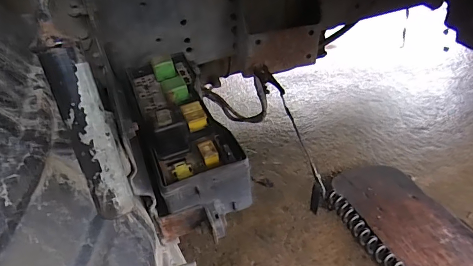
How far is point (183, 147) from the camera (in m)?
0.39
